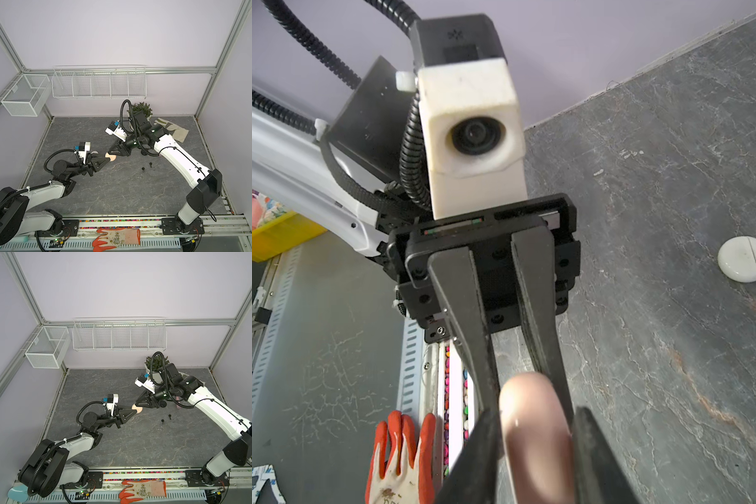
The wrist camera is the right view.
Q: How far ahead, along the approach direction, is the white charging case at (744, 258) from the gripper fingers?
A: Around 237 millimeters forward.
Q: left shift needed to align gripper with the white charging case at (744, 258)? (Y/N)
A: N.
